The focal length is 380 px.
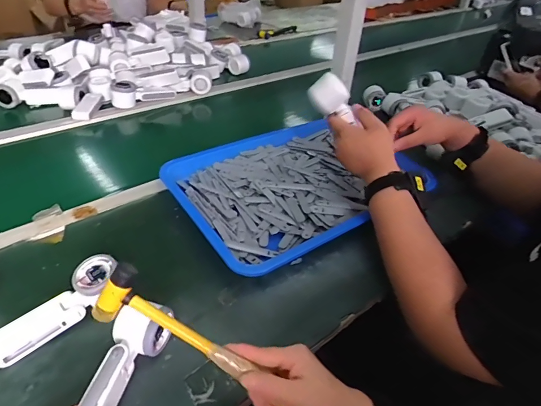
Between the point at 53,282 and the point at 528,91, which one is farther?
the point at 528,91

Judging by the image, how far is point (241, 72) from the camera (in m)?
1.224

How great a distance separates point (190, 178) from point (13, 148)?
479 mm

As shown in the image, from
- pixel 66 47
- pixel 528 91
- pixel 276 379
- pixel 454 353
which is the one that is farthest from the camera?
pixel 528 91

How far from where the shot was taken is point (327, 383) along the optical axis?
0.393 m

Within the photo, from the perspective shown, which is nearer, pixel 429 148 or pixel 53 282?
pixel 53 282

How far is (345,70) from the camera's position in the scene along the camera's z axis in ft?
2.898

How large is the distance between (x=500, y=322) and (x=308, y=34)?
60.67 inches

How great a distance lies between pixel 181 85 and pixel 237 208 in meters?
0.531

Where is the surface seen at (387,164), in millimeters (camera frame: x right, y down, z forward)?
(195, -63, 632)

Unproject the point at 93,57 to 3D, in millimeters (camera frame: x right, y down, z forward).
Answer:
(-490, -403, 1050)

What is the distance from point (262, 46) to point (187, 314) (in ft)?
4.621

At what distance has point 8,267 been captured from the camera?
556 mm

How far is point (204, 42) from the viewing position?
1.305 meters

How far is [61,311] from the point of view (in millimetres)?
486

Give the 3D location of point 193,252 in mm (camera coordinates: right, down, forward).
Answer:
(-126, 80, 615)

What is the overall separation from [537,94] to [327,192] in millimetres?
880

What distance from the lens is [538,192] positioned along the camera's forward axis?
74.2cm

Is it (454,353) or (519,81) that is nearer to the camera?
(454,353)

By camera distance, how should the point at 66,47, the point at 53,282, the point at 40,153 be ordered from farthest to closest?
the point at 66,47 > the point at 40,153 > the point at 53,282

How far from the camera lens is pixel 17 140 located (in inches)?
34.77

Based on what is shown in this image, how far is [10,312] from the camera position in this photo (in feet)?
1.658

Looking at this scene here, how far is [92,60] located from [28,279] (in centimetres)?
71.4
